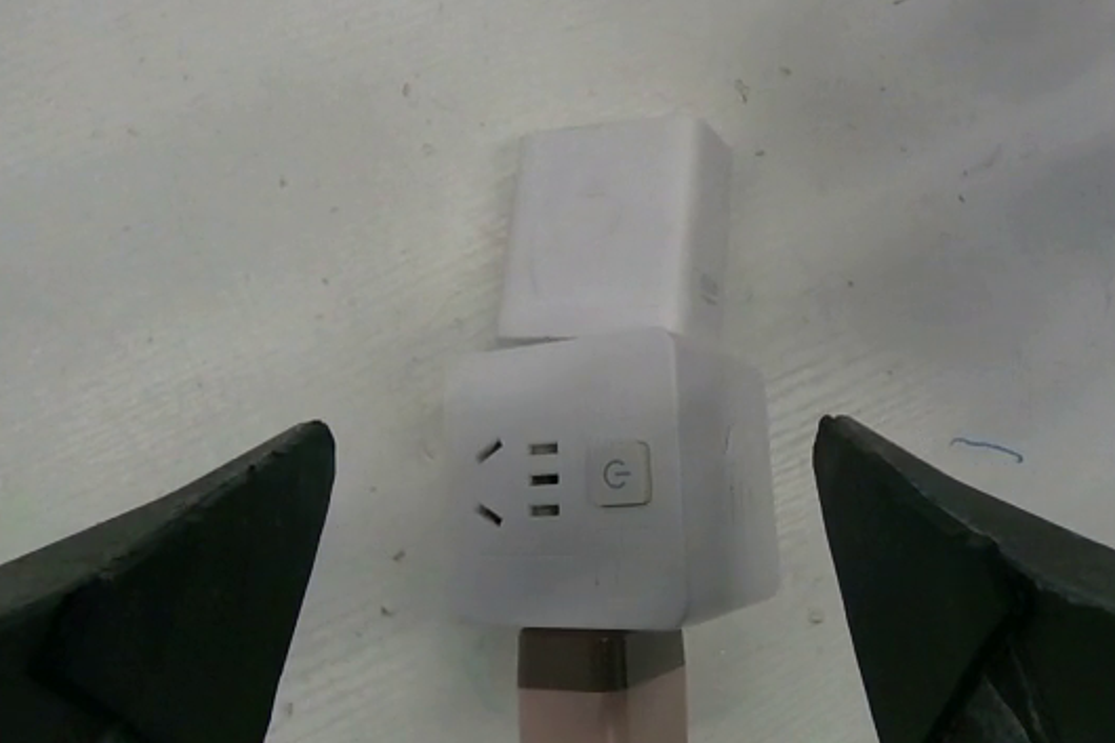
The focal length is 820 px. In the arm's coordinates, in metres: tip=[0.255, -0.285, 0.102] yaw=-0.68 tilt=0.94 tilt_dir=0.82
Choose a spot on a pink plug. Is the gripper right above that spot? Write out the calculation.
Pink plug: pixel (604, 723)
Going straight down, the gripper lands at: (569, 425)
Offset right in the image ≈ 0.008 m
Offset up in the image ≈ -0.061 m
Image right, in the arm's axes = (cos(yaw), sin(yaw)) = (cos(-0.68), sin(-0.68)) = (0.778, -0.629)
Image up, in the arm's axes = (-sin(yaw), cos(yaw)) = (0.629, 0.778)
Move = offset right * image right + offset up * image up = 0.008 * (0.778, -0.629) + (-0.061) * (0.629, 0.778) = (-0.032, -0.052) m
Target = tip + move = (0.255, -0.285) + (-0.032, -0.052) = (0.223, -0.337) m
Length of the move = sqrt((-0.032)^2 + (-0.052)^2) = 0.061 m
Lined up (within 0.02 m)? 0.061 >= 0.02, so no
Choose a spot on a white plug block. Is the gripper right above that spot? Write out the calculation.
White plug block: pixel (613, 230)
Going straight down, the gripper lands at: (569, 425)
Offset right in the image ≈ 0.011 m
Offset up in the image ≈ 0.045 m
Image right, in the arm's axes = (cos(yaw), sin(yaw)) = (cos(-0.68), sin(-0.68)) = (0.778, -0.629)
Image up, in the arm's axes = (-sin(yaw), cos(yaw)) = (0.629, 0.778)
Move = offset right * image right + offset up * image up = 0.011 * (0.778, -0.629) + 0.045 * (0.629, 0.778) = (0.037, 0.028) m
Target = tip + move = (0.255, -0.285) + (0.037, 0.028) = (0.292, -0.257) m
Length of the move = sqrt(0.037^2 + 0.028^2) = 0.046 m
Lined up (within 0.02 m)? 0.046 >= 0.02, so no
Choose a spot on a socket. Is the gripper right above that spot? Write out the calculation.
Socket: pixel (609, 491)
Going straight down, the gripper lands at: (569, 425)
Offset right in the image ≈ 0.008 m
Offset up in the image ≈ -0.013 m
Image right, in the arm's axes = (cos(yaw), sin(yaw)) = (cos(-0.68), sin(-0.68)) = (0.778, -0.629)
Image up, in the arm's axes = (-sin(yaw), cos(yaw)) = (0.629, 0.778)
Move = offset right * image right + offset up * image up = 0.008 * (0.778, -0.629) + (-0.013) * (0.629, 0.778) = (-0.002, -0.015) m
Target = tip + move = (0.255, -0.285) + (-0.002, -0.015) = (0.253, -0.300) m
Length of the move = sqrt((-0.002)^2 + (-0.015)^2) = 0.015 m
Lined up (within 0.02 m)? 0.015 < 0.02, so yes
